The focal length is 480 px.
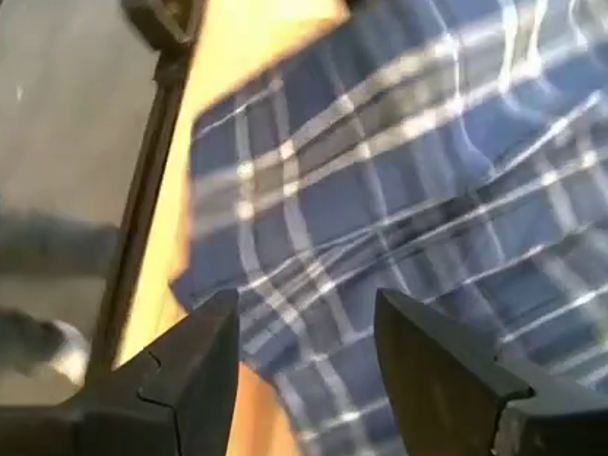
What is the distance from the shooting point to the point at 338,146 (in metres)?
0.163

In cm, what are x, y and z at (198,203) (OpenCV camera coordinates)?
(-4.1, -0.9, 17.9)

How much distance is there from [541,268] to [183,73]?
245 mm

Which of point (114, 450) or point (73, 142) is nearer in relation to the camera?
point (114, 450)

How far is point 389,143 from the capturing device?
159 mm

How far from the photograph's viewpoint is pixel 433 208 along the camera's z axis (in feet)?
0.543

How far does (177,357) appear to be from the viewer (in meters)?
0.071

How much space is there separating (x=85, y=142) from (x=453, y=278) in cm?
147.9

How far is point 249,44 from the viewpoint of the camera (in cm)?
31.5

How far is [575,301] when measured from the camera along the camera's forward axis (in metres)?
0.185

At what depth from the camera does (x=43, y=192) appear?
1.399m

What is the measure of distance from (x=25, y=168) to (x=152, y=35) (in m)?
1.410

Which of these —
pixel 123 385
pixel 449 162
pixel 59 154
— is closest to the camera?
pixel 123 385

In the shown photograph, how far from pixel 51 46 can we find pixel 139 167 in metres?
1.676

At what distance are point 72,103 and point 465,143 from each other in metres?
1.621

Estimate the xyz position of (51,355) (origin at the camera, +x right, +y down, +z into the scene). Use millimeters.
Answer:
(-624, 317, 1123)

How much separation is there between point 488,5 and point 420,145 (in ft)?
0.174

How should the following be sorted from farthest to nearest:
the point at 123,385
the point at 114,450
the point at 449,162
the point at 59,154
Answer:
1. the point at 59,154
2. the point at 449,162
3. the point at 123,385
4. the point at 114,450

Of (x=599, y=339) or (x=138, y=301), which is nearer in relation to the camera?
(x=599, y=339)

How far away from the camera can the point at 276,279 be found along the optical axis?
17.3cm

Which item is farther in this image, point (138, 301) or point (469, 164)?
point (138, 301)

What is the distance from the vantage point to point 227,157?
175 mm

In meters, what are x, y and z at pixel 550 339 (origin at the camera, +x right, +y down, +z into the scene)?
(0.090, 0.041, 0.182)
